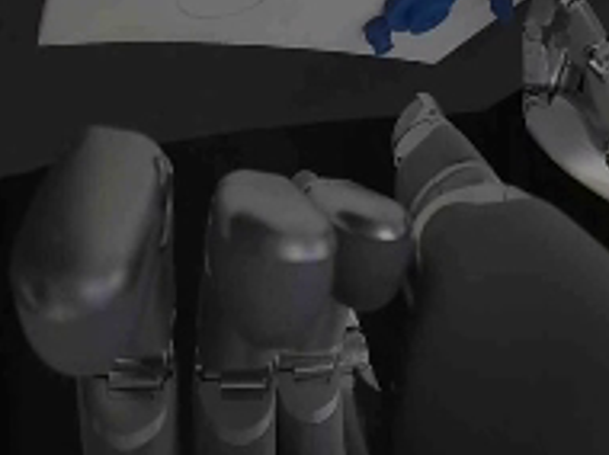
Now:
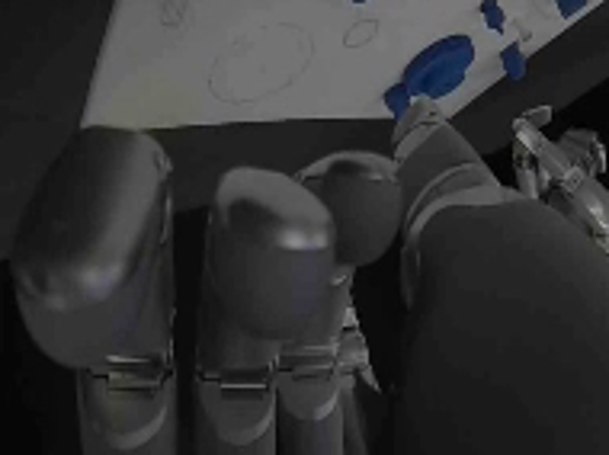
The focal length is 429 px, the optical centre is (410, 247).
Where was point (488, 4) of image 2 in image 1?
out of view
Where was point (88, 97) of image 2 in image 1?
[46, 3]
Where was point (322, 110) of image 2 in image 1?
[297, 37]
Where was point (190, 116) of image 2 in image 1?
[155, 32]
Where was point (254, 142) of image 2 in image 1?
[226, 69]
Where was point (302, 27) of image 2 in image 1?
out of view
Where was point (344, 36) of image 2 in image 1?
out of view
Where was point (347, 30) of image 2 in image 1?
out of view
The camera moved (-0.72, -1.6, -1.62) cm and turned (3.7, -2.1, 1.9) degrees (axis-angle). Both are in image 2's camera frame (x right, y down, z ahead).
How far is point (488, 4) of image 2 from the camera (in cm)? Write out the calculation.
Same point in image 1: out of view, so can't triangulate
Depth by eye ≈ 28.0 cm
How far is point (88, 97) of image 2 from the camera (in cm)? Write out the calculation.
Same point in image 1: (46, 3)
Lens distortion: too large to triangulate
Depth by eye ≈ 16.7 cm
